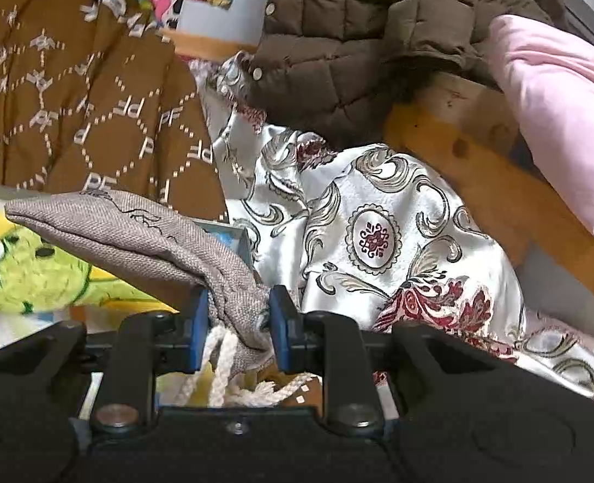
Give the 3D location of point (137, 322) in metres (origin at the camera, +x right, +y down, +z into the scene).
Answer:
(-0.038, 0.020, 0.092)

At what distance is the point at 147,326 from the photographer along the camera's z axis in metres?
0.090

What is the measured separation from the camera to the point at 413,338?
0.088 metres

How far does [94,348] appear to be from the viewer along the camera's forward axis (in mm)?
83

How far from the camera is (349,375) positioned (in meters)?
0.073

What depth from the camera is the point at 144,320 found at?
0.307ft

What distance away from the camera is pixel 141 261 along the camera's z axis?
14.4 cm

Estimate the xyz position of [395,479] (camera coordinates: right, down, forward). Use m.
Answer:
(0.014, 0.031, 0.046)

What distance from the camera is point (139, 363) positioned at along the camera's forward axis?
0.073m

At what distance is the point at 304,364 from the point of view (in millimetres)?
100

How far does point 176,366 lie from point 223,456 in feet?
0.159

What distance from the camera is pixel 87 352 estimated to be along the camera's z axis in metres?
0.081

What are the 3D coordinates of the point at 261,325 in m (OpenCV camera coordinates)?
(-0.012, 0.028, 0.134)

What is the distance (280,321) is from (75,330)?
0.179 ft

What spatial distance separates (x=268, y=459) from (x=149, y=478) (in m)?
0.016

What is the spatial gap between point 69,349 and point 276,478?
53 mm

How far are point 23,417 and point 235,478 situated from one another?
1.29 inches
